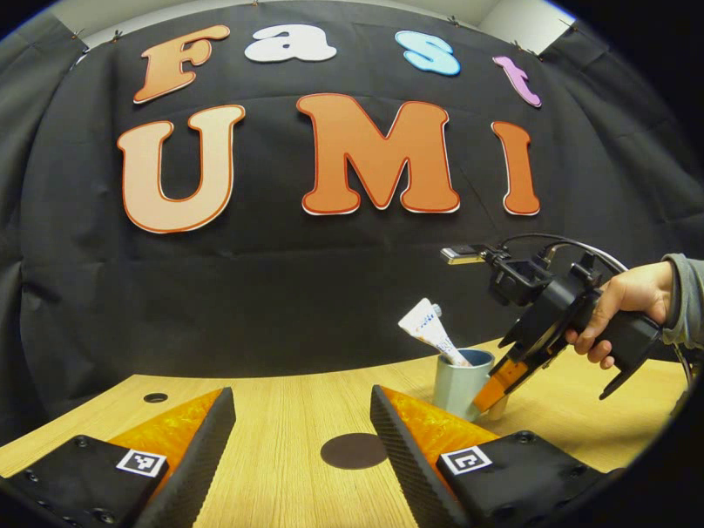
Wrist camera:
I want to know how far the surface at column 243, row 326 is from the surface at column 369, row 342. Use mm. 288
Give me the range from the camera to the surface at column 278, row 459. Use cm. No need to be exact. 28
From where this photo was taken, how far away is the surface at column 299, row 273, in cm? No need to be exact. 57
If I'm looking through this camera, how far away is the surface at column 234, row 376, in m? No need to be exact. 0.55
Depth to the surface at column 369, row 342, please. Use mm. 618
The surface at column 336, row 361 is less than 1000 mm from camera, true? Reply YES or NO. YES.
